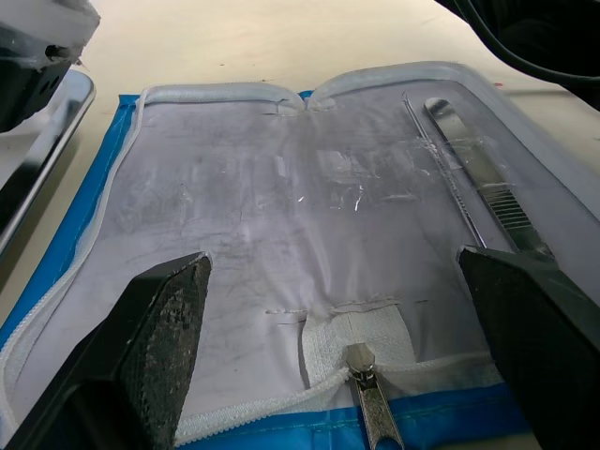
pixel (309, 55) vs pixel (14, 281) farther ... pixel (309, 55)
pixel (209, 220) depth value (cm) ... 13
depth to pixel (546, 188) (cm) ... 13
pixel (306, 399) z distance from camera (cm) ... 9
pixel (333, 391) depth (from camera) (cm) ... 9
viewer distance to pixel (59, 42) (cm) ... 11
